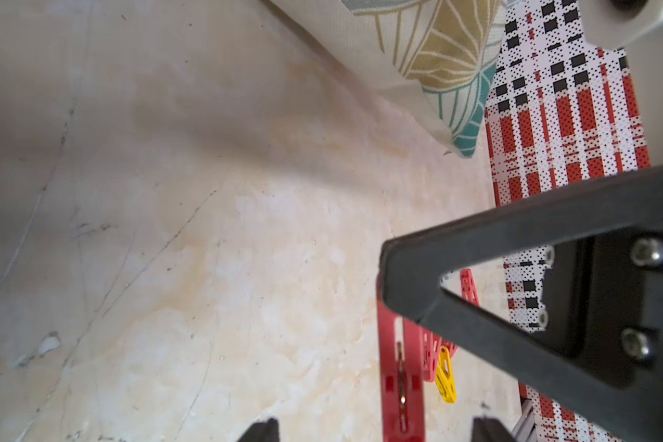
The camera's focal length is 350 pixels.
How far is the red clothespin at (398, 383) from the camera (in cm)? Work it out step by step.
Physical size ~ 1.3 cm
Edge pixels: (380, 384), (422, 382)
Size in the image = sqrt((422 - 380)**2 + (384 - 382)**2) = 42 px
Depth = focal length * physical size / size in the image = 350 * 1.3 / 42 = 10.8 cm
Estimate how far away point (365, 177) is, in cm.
31.8
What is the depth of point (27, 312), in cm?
13.0
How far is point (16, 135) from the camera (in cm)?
13.3
